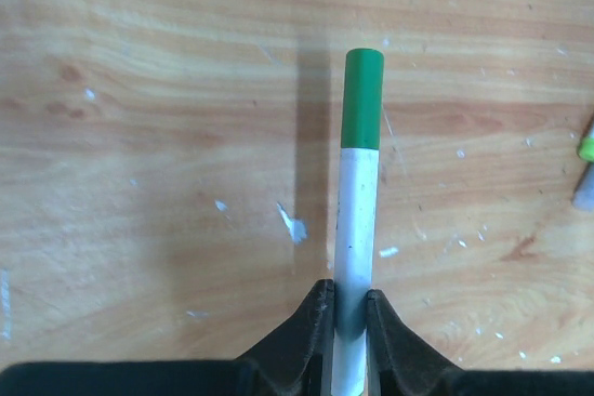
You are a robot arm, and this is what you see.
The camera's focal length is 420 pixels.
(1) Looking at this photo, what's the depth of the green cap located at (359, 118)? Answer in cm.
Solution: approximately 13.1 cm
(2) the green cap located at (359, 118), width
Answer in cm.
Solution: approximately 1.2 cm
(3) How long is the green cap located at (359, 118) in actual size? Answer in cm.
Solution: approximately 3.0 cm
